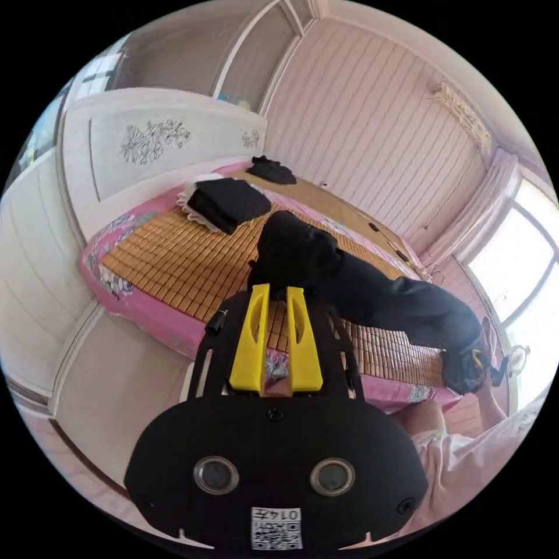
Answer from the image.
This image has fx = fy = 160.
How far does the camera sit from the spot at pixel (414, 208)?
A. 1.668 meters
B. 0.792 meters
A
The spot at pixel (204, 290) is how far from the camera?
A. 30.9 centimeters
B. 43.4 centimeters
B
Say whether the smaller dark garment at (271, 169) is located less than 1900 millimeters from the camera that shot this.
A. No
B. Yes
B
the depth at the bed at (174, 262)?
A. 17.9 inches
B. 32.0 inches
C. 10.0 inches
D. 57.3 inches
A
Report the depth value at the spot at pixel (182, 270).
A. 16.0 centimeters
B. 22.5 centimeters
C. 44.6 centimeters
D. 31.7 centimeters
C
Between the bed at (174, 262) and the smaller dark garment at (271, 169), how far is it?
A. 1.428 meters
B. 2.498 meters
A
